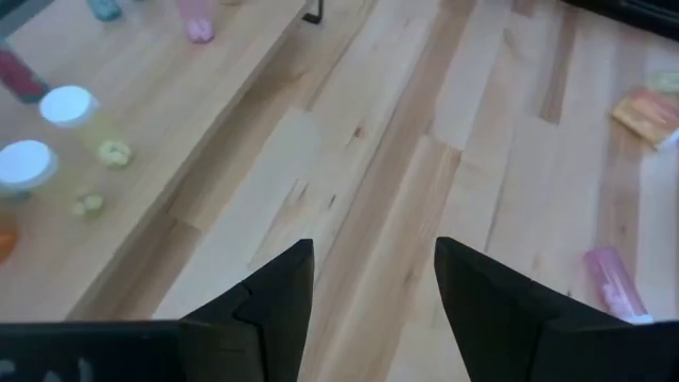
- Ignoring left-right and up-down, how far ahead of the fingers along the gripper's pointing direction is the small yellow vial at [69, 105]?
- About 105 millimeters.
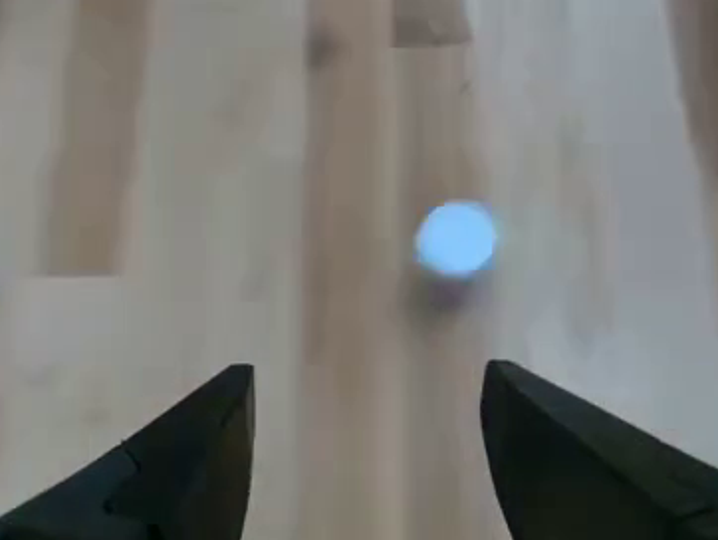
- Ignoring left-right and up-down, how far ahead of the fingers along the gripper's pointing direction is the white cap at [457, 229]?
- About 120 millimeters.
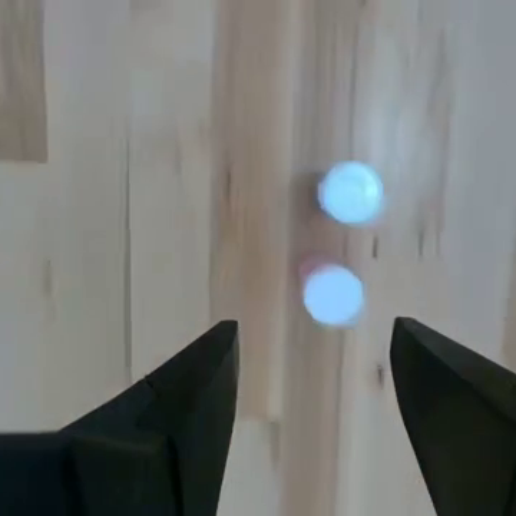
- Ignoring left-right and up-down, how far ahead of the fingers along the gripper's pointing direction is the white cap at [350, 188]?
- About 96 millimeters.
